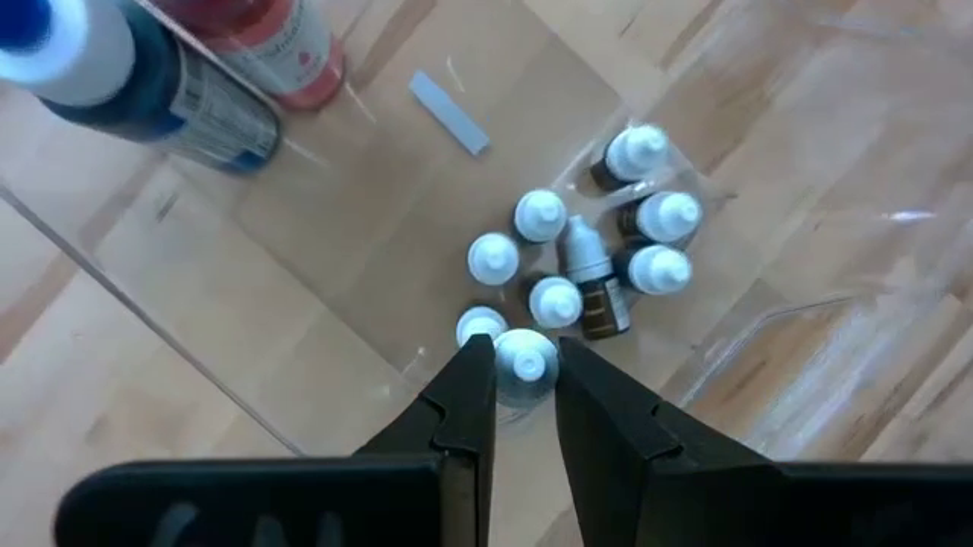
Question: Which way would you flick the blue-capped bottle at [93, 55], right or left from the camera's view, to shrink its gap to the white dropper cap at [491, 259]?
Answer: right

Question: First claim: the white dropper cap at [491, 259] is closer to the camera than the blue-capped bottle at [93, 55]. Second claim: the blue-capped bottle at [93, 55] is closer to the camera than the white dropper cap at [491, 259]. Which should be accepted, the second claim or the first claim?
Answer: the second claim

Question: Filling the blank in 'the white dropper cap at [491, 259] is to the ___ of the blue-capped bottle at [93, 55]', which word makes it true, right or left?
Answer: right

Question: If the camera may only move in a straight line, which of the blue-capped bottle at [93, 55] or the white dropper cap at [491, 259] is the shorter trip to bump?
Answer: the blue-capped bottle

